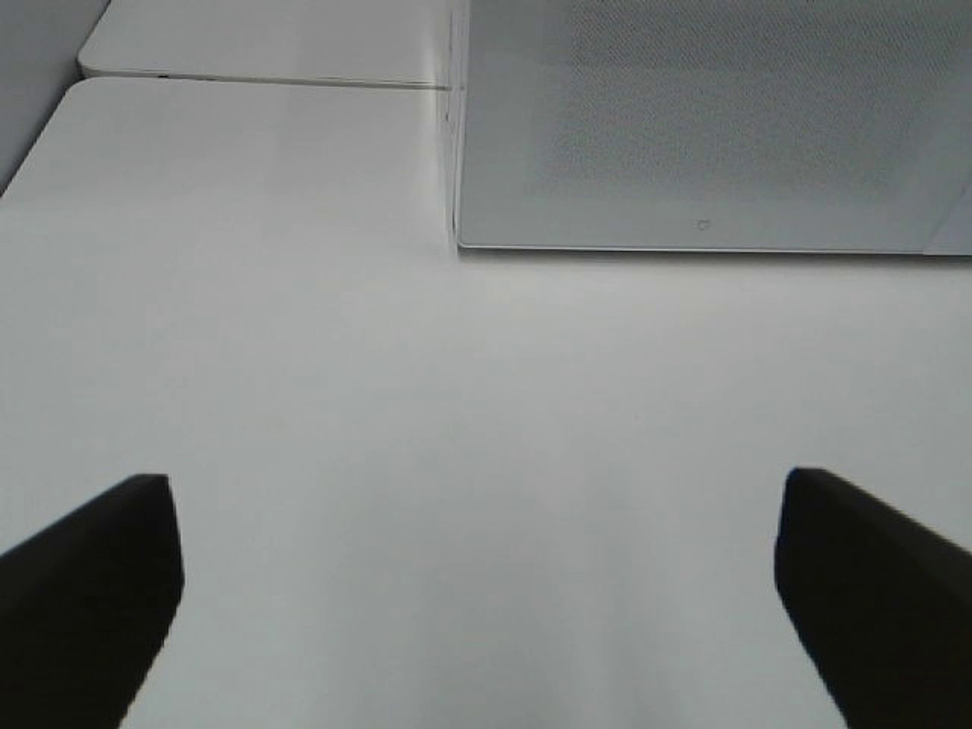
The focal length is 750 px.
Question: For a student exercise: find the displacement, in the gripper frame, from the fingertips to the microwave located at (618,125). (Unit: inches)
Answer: The TCP reaches the microwave after a tool-frame translation of 3.5 inches right, 1.1 inches up and 14.5 inches forward.

